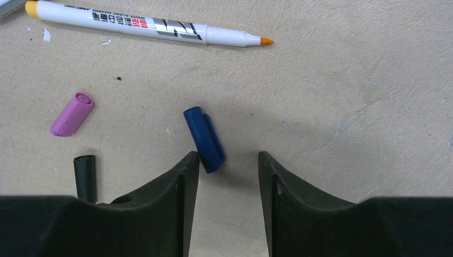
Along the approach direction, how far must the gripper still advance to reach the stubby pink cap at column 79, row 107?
The stubby pink cap at column 79, row 107 is 18 millimeters ahead.

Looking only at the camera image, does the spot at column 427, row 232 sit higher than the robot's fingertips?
Nope.

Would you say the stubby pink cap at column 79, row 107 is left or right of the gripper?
From what I can see, left.

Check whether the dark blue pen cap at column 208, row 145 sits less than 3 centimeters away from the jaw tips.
Yep.

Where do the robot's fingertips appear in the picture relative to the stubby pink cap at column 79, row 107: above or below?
The robot's fingertips appear below the stubby pink cap at column 79, row 107 in the picture.

